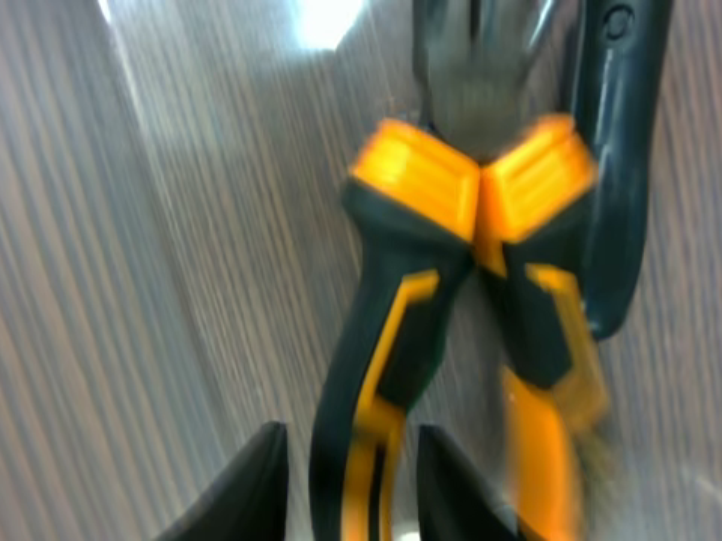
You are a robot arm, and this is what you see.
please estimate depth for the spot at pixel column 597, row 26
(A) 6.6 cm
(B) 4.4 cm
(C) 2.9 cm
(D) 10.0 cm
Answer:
(D) 10.0 cm
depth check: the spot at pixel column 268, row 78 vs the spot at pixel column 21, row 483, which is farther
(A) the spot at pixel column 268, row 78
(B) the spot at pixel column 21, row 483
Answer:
(B) the spot at pixel column 21, row 483
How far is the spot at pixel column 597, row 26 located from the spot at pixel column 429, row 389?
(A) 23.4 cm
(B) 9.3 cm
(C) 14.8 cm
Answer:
(B) 9.3 cm
